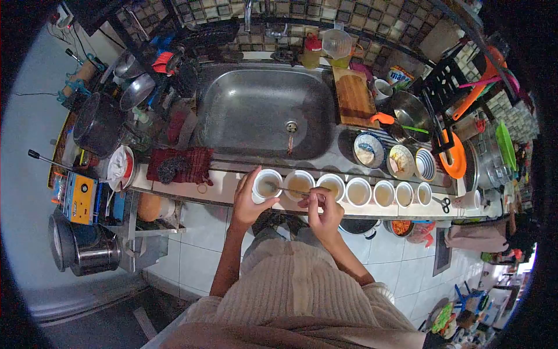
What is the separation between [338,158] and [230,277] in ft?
1.423

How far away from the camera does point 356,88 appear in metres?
0.495

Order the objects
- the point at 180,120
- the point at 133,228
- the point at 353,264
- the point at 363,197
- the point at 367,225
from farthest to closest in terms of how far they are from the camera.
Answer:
the point at 367,225, the point at 133,228, the point at 180,120, the point at 363,197, the point at 353,264

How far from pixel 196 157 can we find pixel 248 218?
26.4 centimetres

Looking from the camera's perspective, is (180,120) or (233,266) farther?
(180,120)

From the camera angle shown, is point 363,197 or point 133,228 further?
point 133,228

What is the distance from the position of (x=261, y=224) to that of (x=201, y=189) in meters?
0.828

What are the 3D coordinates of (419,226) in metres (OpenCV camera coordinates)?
(1.321, 0.422, 1.154)

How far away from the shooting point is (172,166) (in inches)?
19.48

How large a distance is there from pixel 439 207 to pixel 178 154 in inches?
37.53

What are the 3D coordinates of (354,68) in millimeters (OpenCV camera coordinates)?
(328, -446, 556)

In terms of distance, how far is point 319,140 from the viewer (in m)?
0.563

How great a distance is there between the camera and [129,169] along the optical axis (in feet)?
1.490

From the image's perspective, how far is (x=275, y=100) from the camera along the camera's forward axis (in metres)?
0.681

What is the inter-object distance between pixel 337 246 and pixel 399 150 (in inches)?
15.64

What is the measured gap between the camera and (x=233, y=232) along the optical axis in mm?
365

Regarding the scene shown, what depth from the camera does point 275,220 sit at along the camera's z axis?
128.0cm

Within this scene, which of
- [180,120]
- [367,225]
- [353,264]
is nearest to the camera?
[353,264]

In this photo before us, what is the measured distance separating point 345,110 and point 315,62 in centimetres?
25.8

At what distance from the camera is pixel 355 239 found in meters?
1.242

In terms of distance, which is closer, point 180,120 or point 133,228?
point 180,120

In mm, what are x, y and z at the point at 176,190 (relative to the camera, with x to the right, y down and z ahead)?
(-292, 32, 491)

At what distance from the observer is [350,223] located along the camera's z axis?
111.6cm
